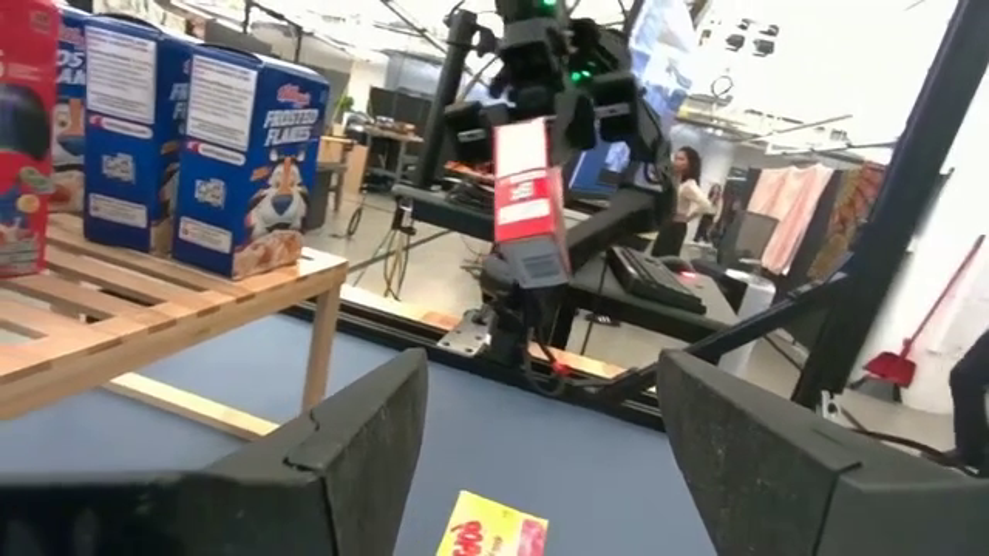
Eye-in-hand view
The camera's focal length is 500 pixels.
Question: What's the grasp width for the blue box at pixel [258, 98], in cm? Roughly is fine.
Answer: Just about 8 cm.

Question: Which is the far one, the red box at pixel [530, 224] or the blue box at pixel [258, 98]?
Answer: It's the red box.

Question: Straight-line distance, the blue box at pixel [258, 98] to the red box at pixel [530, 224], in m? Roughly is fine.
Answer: Just about 0.18 m.

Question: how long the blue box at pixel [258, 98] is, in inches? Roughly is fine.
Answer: I make the blue box at pixel [258, 98] about 5 in.

